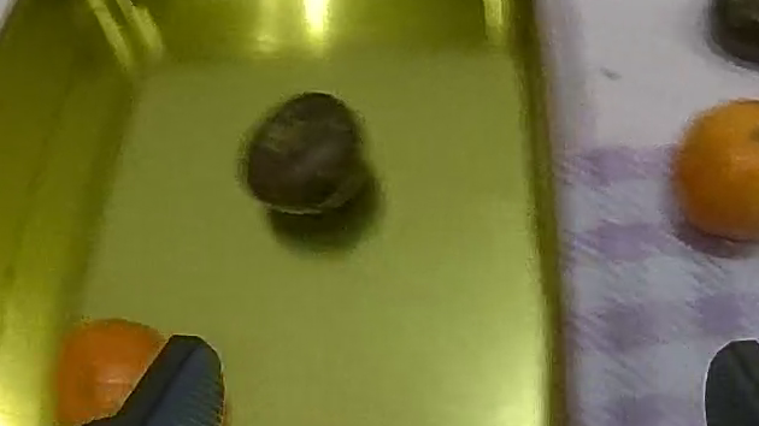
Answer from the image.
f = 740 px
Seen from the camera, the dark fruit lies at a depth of 0.205 metres.
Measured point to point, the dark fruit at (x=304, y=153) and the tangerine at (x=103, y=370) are 0.082 metres apart.
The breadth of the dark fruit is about 0.038 metres.
